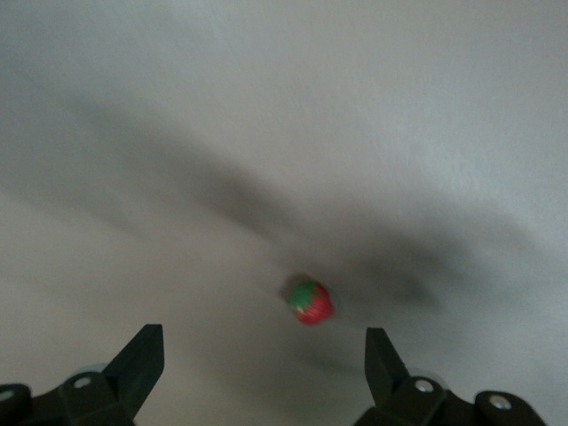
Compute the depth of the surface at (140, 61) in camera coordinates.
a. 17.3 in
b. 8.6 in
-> b. 8.6 in
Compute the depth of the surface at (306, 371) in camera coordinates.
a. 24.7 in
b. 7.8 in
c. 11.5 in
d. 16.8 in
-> c. 11.5 in
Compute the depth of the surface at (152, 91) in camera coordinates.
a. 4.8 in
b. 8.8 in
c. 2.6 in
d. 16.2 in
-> b. 8.8 in
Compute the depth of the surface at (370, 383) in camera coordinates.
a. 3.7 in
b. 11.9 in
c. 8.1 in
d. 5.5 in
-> d. 5.5 in
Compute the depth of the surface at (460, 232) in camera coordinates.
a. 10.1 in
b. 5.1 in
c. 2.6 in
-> a. 10.1 in
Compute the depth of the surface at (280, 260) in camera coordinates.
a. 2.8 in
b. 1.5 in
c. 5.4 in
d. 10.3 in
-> d. 10.3 in
